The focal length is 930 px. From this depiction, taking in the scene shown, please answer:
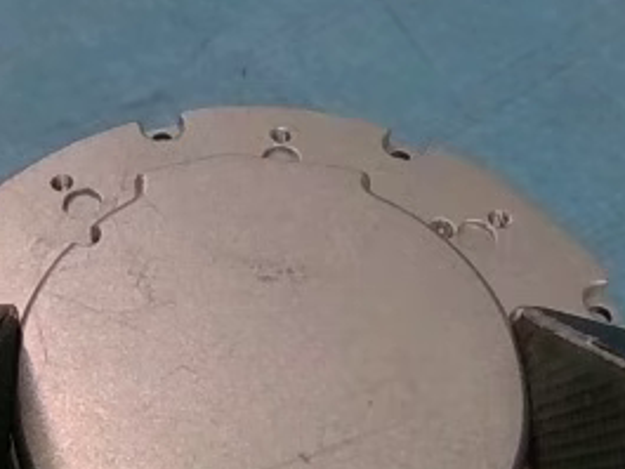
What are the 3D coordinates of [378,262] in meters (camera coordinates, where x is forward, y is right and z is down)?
(0.106, 0.007, 0.003)

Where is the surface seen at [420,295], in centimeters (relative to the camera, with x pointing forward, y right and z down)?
(10.4, 1.1, 0.7)

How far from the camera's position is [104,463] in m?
0.09

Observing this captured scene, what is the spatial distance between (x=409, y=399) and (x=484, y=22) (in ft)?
0.44

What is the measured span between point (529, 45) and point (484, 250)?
102mm

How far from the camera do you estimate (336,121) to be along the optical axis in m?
0.13

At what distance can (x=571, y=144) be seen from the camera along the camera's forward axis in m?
0.19

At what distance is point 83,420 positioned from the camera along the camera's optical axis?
3.52 inches

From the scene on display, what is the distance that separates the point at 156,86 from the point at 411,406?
0.12 metres

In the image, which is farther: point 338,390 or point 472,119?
point 472,119

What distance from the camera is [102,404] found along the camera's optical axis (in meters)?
0.09

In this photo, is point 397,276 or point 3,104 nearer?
point 397,276

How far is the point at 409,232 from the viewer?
110 millimetres

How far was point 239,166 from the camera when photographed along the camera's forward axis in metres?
0.11

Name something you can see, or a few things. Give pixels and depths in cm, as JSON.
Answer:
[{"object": "grey lid", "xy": [270, 373], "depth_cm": 9.5}]

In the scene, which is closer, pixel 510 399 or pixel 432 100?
pixel 510 399

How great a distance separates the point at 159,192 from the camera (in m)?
0.11
